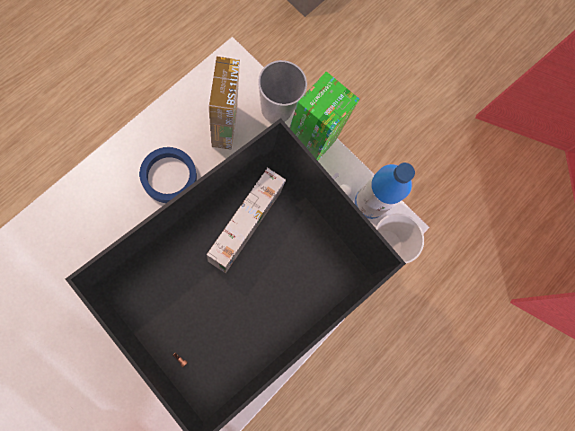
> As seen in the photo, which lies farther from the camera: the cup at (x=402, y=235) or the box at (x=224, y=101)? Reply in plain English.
It would be the cup.
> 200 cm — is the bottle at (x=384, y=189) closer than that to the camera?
Yep.
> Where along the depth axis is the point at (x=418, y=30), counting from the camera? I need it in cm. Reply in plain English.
200.7 cm from the camera.
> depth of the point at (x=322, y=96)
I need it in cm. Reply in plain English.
About 82.0 cm from the camera.
